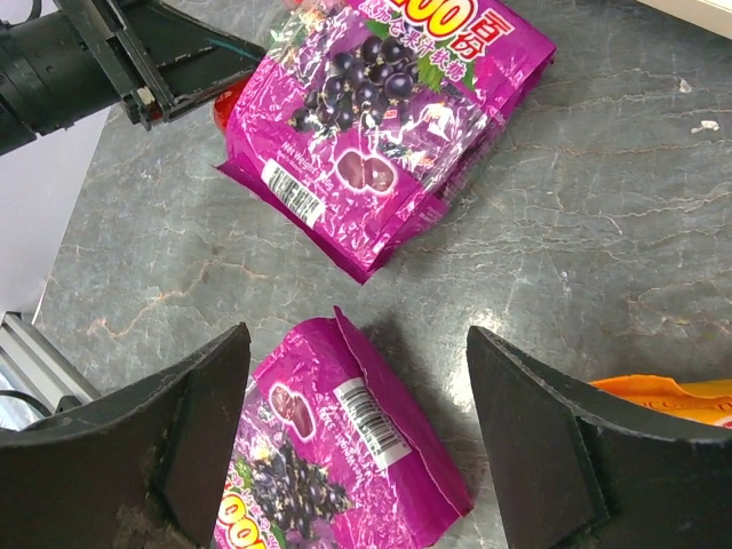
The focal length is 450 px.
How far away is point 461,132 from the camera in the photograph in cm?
23.7

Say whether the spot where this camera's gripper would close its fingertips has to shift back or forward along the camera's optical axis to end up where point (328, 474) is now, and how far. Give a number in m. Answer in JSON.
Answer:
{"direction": "forward", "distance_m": 0.081}

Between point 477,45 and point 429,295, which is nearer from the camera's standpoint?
point 477,45

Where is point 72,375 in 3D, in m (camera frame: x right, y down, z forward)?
(-0.320, 0.110, 0.486)

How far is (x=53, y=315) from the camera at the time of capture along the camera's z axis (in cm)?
53.3

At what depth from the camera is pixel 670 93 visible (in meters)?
0.237

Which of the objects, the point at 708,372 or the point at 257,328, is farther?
the point at 257,328

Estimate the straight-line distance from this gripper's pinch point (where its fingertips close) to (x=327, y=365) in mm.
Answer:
99

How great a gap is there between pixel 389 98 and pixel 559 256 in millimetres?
129

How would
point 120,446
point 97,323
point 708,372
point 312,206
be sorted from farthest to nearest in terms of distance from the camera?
1. point 97,323
2. point 312,206
3. point 708,372
4. point 120,446

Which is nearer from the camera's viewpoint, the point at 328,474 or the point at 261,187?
the point at 328,474

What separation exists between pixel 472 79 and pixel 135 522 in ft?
0.766

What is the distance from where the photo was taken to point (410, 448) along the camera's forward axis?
0.226m

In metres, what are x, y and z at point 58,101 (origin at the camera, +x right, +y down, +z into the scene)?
(-0.180, -0.103, 0.261)

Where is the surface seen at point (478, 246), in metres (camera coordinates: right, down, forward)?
(0.071, -0.018, 0.276)

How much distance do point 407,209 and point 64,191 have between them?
1.821 feet

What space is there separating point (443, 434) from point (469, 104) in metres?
0.188

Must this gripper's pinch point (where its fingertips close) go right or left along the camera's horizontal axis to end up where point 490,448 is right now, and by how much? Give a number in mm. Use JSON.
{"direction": "right", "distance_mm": 37}

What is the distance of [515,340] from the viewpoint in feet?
0.837

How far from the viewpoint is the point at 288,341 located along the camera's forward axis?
257mm

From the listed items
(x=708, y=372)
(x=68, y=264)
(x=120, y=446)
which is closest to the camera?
(x=120, y=446)

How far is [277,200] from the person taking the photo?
28.7cm

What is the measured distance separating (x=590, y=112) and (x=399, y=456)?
21.9 cm

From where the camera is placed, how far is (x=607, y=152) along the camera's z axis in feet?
0.812

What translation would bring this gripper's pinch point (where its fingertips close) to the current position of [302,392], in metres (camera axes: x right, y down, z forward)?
(-0.032, 0.044, 0.096)

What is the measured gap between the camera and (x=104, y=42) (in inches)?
9.56

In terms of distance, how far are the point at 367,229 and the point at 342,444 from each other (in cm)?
11.8
